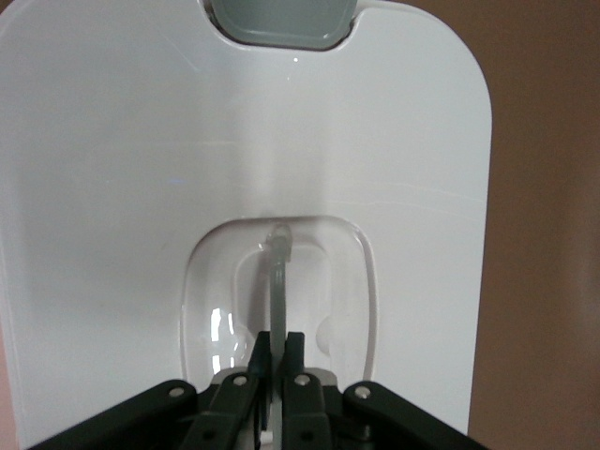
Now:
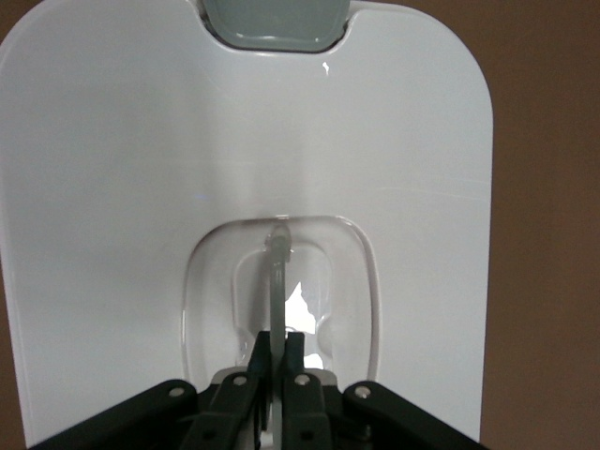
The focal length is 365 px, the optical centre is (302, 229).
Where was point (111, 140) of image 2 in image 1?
[73, 172]
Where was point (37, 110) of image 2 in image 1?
[8, 143]
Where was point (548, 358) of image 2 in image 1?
[503, 383]
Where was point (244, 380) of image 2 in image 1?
on the gripper
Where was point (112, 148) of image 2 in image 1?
[74, 179]
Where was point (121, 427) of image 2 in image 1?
on the gripper
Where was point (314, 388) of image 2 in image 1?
on the gripper
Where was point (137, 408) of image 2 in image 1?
on the gripper
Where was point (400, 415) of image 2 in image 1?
on the gripper
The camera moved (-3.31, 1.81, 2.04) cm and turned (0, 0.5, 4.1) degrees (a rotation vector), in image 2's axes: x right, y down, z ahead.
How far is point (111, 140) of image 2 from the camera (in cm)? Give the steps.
Same point in image 1: (73, 172)
Lens distortion: small
With the camera's turn undone = (73, 172) rotated by (0, -0.5, -4.1) degrees = (65, 188)
Disparity in y = 188 - 140 = 48 px
Pixels from centre = 188 - 229 = -41 px
Depth = (focal length · move down - pixels from centre · move ahead) / disparity = (365 · 1.81 - (-41) · 2.04) / 48 = (660.65 - (-83.64)) / 48 = 744.29 / 48 = 15.5 cm
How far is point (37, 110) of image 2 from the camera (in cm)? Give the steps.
Same point in image 1: (8, 143)
Lens distortion: small
With the camera's turn undone = (8, 143) rotated by (0, -0.5, -4.1) degrees = (-3, 164)
Disparity in y = 164 - 110 = 54 px
Pixels from centre = 164 - 229 = -65 px
Depth = (focal length · move down - pixels from centre · move ahead) / disparity = (365 · 1.81 - (-65) · 2.04) / 54 = (660.65 - (-132.6)) / 54 = 793.25 / 54 = 14.7 cm
